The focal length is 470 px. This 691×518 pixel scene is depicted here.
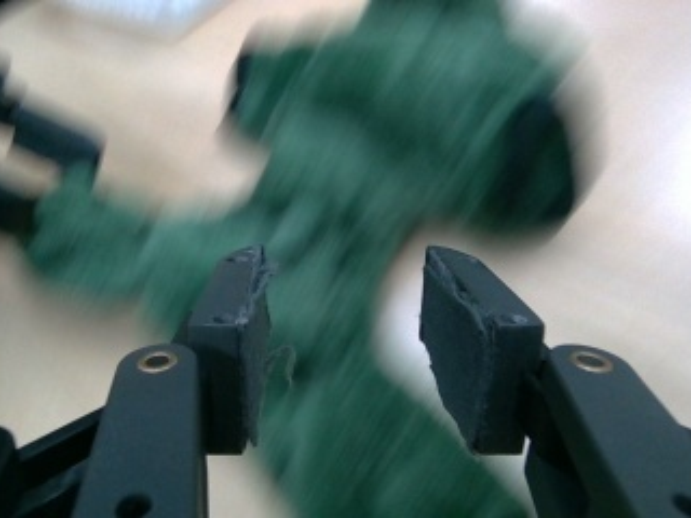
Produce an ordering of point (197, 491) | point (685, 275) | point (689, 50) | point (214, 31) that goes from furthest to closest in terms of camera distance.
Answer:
1. point (214, 31)
2. point (689, 50)
3. point (685, 275)
4. point (197, 491)

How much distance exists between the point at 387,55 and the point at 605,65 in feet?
0.381

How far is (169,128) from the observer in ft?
0.904

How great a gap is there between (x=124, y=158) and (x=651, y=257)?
26.3 centimetres

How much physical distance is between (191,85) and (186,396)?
11.06 inches

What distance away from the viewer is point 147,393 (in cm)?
6.1

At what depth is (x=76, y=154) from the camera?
199mm

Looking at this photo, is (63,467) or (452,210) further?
(452,210)

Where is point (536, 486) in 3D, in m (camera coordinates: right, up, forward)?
(0.028, -0.034, 0.073)

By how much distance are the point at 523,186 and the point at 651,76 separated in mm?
100

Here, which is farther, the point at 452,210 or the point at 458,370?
the point at 452,210

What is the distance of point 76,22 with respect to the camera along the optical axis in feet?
1.281

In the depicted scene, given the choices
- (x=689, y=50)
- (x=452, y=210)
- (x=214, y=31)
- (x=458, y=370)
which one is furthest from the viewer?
(x=214, y=31)

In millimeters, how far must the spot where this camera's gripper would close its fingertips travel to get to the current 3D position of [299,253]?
93

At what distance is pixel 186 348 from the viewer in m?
0.071

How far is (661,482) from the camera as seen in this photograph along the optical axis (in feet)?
0.170

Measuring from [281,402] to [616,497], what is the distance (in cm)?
14.0

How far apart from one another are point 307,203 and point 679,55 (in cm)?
19.2

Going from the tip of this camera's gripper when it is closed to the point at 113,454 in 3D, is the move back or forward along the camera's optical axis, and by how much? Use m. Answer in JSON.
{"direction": "back", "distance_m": 0.061}

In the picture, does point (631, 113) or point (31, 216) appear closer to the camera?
point (31, 216)

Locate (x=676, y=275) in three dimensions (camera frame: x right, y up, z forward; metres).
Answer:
(0.116, -0.006, 0.173)

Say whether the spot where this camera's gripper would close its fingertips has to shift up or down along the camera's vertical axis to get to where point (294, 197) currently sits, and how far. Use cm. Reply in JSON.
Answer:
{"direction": "up", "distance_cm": 3.4}

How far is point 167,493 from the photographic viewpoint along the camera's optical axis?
4.7 centimetres

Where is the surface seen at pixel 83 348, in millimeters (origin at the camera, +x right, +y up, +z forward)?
(-116, -40, 199)

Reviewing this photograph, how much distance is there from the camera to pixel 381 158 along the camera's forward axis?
0.692 feet

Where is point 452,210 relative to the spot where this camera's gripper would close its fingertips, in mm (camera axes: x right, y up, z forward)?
(46, 27, 93)

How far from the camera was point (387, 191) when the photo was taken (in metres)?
0.209
